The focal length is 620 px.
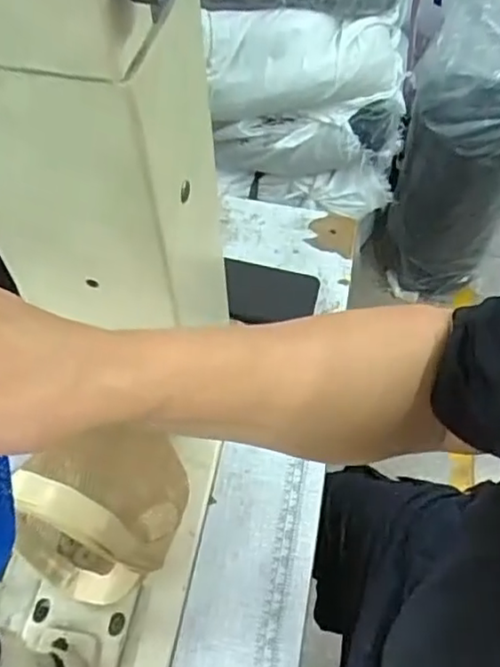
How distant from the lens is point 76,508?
1.693 feet

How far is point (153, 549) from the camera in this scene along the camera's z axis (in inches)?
21.91

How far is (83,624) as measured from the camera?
1.954 feet

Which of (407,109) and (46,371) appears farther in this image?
(407,109)

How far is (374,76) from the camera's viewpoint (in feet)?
3.941

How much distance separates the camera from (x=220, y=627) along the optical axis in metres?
0.607

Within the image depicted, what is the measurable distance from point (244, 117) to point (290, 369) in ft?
3.616

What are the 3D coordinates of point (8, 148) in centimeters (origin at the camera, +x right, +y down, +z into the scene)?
(-15.3, -11.8, 40.3)

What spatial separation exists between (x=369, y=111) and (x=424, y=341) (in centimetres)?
104.1

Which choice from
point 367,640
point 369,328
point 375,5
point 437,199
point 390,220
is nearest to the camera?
point 369,328

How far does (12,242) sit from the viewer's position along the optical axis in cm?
48.4

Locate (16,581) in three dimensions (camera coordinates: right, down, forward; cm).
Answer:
(-22.6, 24.0, 64.0)

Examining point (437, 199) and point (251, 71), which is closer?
point (251, 71)

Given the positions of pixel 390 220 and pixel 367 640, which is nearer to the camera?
pixel 367 640

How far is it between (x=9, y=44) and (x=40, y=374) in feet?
0.648

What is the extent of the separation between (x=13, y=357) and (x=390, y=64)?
1175 mm

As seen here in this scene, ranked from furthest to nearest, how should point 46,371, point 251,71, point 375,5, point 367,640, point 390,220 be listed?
point 390,220 → point 251,71 → point 375,5 → point 367,640 → point 46,371

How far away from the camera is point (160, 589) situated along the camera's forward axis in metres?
0.619

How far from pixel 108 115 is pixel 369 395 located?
218mm

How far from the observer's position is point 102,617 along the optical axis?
601mm

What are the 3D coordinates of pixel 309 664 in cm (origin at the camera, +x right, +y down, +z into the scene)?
(11.9, 64.4, 123.9)

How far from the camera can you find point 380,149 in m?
1.355

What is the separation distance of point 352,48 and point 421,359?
985mm
